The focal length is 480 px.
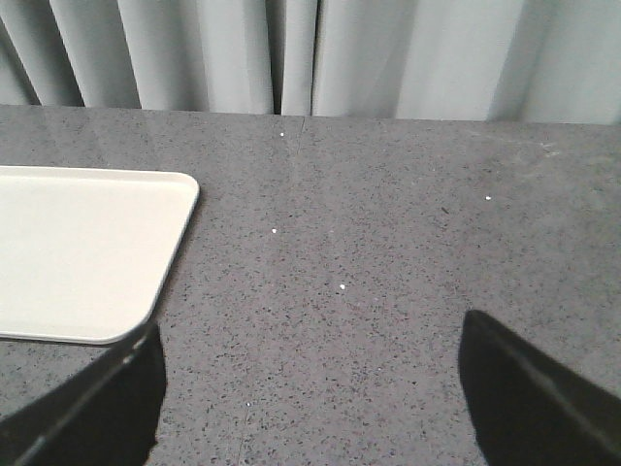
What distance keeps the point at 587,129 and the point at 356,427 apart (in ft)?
1.662

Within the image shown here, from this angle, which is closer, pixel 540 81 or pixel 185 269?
pixel 185 269

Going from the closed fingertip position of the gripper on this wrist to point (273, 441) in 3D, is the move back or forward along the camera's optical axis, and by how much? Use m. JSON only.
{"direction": "forward", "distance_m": 0.208}

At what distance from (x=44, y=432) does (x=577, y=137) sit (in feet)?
2.195

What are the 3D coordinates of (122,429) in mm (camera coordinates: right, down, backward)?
(-34, 38, -89)

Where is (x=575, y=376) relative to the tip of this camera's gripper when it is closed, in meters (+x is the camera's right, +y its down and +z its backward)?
(0.043, -0.005, 0.033)

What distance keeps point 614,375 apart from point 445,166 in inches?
10.96

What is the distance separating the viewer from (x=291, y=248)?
1.516 ft

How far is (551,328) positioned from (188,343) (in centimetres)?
29.2

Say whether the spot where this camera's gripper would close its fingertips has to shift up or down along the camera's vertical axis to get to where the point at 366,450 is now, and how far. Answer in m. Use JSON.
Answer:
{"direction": "down", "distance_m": 0.120}

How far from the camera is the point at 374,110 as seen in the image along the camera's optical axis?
675mm

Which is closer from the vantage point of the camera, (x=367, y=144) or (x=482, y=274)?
(x=482, y=274)

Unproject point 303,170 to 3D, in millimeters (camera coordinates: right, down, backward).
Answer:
(-5, -60, -558)

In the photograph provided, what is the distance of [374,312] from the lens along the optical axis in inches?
15.89

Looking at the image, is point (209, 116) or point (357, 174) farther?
point (209, 116)

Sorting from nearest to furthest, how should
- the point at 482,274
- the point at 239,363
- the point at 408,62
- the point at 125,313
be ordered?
the point at 239,363 < the point at 125,313 < the point at 482,274 < the point at 408,62

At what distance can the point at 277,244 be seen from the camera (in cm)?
46.6

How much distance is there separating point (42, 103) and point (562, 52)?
2.316ft

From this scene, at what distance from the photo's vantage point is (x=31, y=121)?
25.42 inches

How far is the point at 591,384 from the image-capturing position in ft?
0.264

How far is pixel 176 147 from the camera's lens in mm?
598

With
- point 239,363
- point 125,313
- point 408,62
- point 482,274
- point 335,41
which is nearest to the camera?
point 239,363

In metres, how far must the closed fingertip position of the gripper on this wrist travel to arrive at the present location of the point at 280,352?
0.269

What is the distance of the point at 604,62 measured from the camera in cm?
59.7

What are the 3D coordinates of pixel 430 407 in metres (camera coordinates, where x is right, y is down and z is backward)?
(0.087, 0.131, -0.341)

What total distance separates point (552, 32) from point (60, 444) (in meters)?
0.680

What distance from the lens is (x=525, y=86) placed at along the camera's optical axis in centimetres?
64.4
